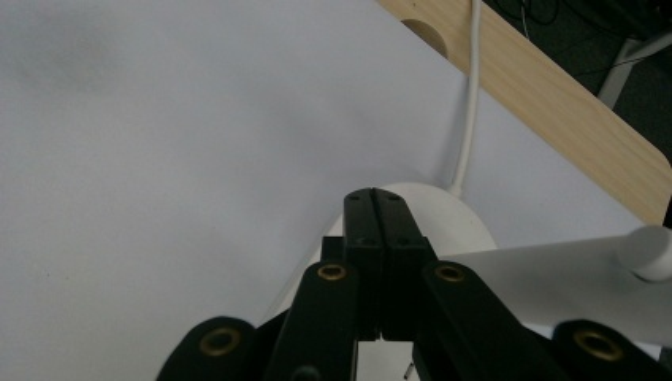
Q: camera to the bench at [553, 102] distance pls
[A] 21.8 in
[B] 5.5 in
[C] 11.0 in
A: [C]
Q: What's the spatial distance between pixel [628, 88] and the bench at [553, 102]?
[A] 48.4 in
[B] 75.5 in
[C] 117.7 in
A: [A]
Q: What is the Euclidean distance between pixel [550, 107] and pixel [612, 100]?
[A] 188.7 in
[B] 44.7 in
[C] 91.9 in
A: [B]
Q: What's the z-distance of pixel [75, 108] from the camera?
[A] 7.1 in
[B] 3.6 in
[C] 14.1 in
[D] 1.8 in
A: [A]
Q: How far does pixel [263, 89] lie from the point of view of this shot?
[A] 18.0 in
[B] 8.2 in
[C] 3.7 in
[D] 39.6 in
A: [B]
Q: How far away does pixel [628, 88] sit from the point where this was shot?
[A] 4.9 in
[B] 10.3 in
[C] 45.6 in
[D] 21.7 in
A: [C]
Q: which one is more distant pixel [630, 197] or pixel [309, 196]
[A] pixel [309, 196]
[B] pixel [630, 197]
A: [B]
